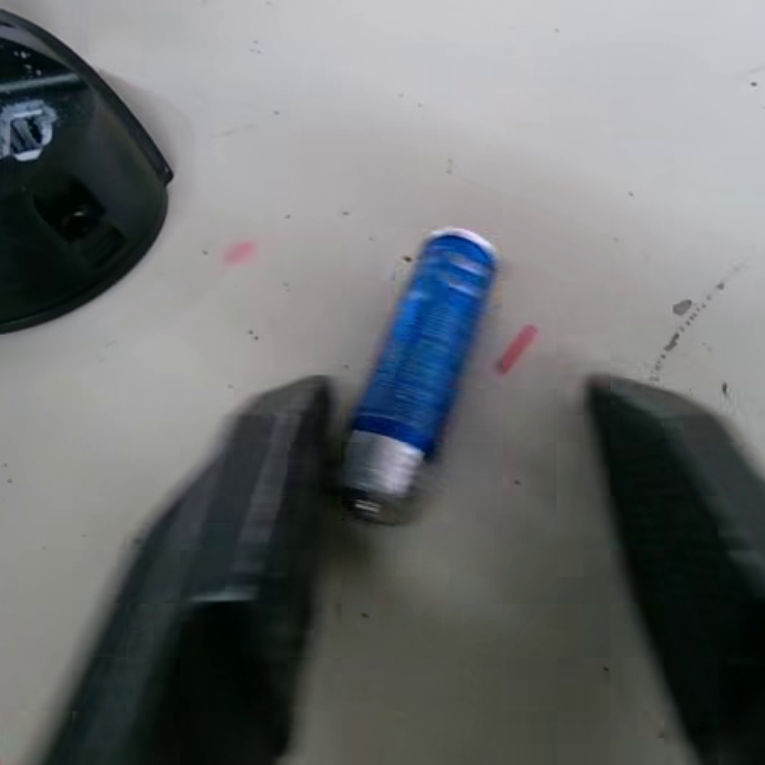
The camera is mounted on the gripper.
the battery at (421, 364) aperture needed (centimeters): 1.3
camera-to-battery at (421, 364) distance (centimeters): 9.9
